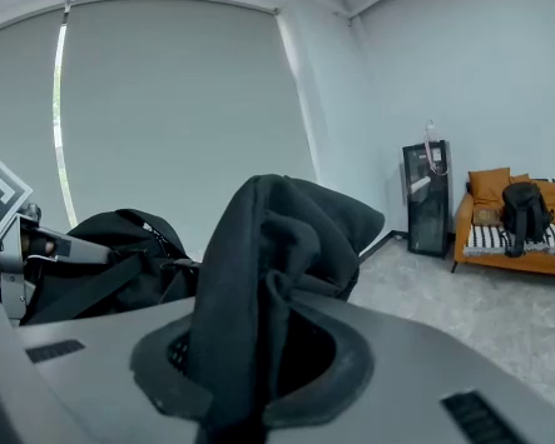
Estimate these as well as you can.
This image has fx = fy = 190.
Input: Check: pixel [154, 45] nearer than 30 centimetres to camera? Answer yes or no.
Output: no
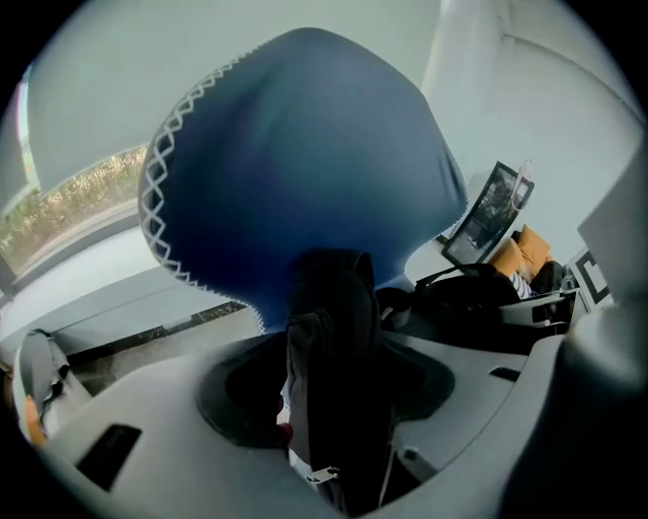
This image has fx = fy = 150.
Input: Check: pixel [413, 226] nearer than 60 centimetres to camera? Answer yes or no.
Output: yes
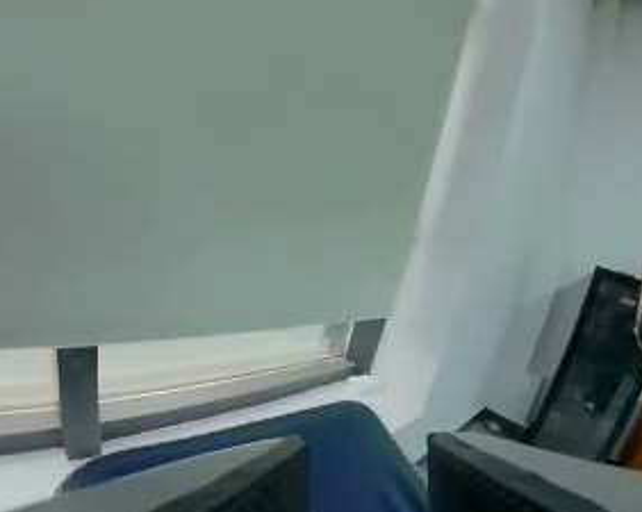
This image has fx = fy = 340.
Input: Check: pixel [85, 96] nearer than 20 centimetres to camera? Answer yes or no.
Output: no
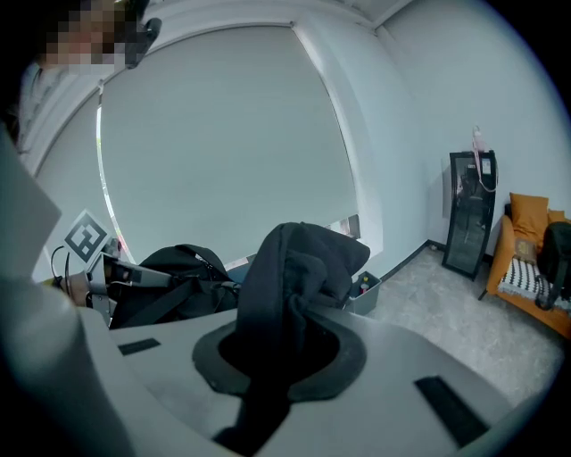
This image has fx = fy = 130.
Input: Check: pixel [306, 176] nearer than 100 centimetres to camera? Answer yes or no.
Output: yes
